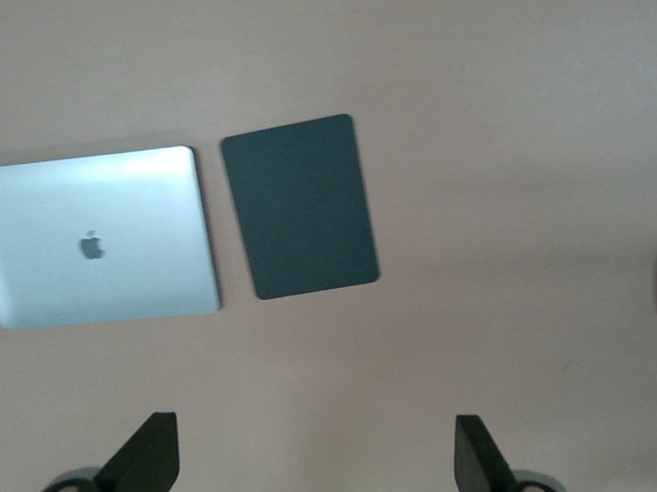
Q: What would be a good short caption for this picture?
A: Gripper above a desktop scene
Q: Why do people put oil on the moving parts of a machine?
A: Oil reduces friction, so the parts move smoothly and wear out more slowly.
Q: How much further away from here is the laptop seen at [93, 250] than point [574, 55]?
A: Approx. 3 inches.
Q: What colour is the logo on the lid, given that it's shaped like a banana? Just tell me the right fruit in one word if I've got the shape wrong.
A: Apple
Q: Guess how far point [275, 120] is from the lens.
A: Approx. 22 inches.
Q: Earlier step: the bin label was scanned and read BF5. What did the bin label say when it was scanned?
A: BF5
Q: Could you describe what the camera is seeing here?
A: A closed silver laptop with an Apple logo lies on a plain, pale surface, partly cut off by the left edge. Beside it is a flat, dark rectangular pad with rounded corners. Two dark gripper fingers poke in from the bottom of the view.
